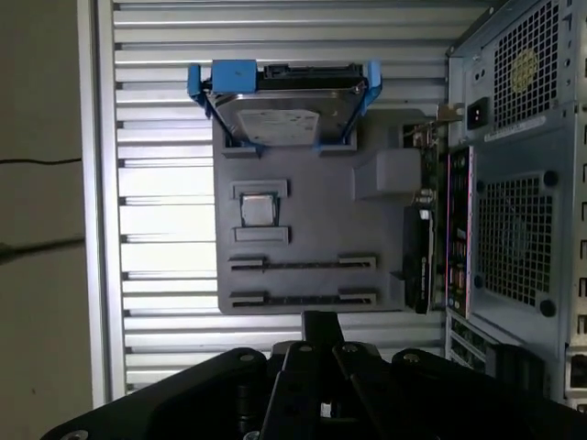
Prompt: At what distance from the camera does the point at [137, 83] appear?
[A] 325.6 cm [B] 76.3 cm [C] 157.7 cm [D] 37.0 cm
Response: D

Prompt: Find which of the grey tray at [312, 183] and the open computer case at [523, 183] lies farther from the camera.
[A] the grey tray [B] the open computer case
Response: A

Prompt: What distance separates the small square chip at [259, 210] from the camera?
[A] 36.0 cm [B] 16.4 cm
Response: A

